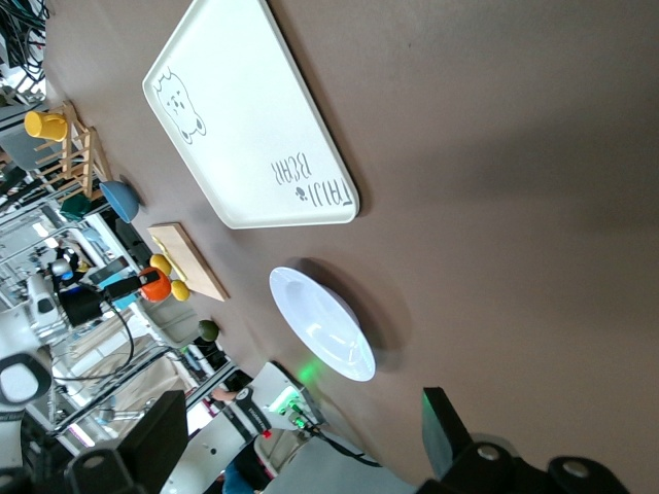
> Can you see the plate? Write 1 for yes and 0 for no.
1
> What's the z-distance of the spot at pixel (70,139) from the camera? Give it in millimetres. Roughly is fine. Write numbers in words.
One thousand one hundred forty-four millimetres
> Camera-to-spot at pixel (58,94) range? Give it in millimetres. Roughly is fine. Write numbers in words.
One thousand one hundred thirteen millimetres
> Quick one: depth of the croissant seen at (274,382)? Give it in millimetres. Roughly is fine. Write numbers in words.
No croissant in this image
